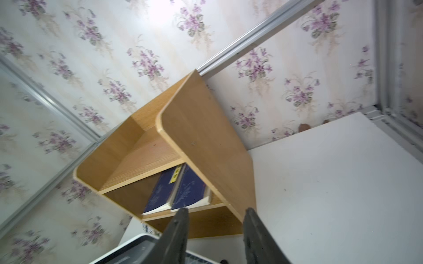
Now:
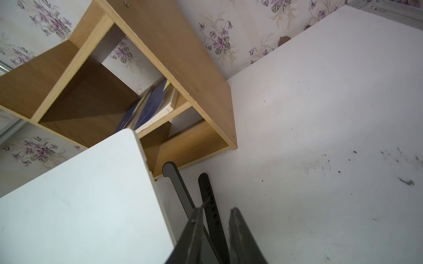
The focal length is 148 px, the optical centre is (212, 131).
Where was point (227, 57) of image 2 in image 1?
[251, 131]
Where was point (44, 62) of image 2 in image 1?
[113, 138]
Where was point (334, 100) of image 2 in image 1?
[350, 215]
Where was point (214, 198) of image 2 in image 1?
out of view
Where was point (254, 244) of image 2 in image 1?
on the gripper
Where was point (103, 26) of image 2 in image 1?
[176, 161]
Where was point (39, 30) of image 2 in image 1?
[106, 97]
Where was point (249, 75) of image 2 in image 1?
[271, 154]
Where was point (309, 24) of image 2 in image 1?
[327, 119]
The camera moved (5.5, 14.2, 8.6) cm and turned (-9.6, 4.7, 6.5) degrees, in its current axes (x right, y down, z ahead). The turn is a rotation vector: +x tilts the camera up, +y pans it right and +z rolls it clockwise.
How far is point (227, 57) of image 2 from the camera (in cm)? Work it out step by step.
Match in image 1: (251, 131)
Lens distortion: small, but non-square pixels can throw off triangulation
Estimated depth ~ 57.7 cm
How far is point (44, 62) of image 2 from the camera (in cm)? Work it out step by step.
Match in image 1: (113, 138)
Lens distortion: small, but non-square pixels can throw off triangulation
Estimated depth ~ 36.6 cm
